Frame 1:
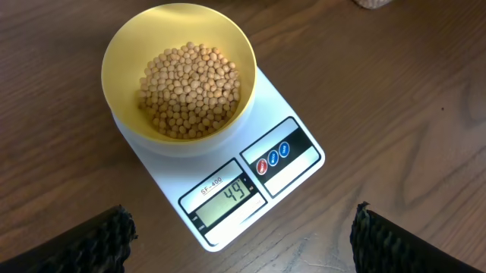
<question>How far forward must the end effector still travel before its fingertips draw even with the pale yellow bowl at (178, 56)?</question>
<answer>17 centimetres</answer>
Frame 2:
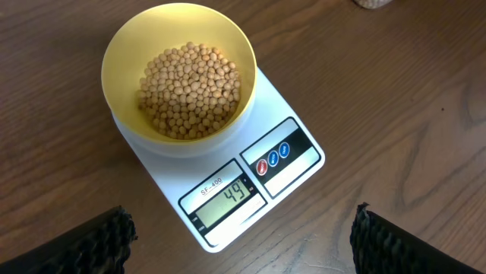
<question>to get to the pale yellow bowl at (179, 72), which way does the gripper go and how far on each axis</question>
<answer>6 centimetres left, 3 centimetres up, 16 centimetres forward</answer>
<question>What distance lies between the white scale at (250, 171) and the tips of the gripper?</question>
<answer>15 centimetres</answer>
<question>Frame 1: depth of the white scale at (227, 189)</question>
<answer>24 centimetres</answer>
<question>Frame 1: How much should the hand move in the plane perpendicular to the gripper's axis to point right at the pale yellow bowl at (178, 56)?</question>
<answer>6 centimetres left, 4 centimetres up</answer>
